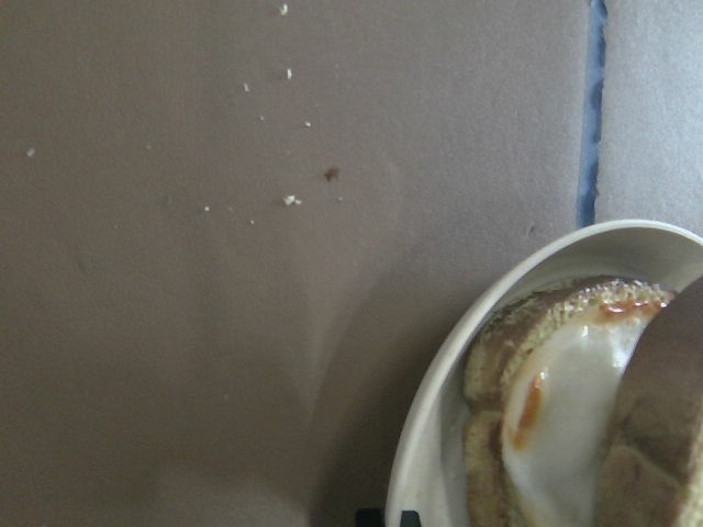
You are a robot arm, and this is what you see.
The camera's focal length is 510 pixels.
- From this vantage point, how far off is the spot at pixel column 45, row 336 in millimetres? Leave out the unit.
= 129
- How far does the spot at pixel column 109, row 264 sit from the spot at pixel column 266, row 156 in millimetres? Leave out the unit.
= 53
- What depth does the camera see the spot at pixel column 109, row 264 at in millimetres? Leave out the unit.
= 135
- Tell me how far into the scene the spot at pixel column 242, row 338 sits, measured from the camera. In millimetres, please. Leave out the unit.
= 149
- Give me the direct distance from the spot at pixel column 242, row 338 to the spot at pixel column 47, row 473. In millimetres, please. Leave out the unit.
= 59
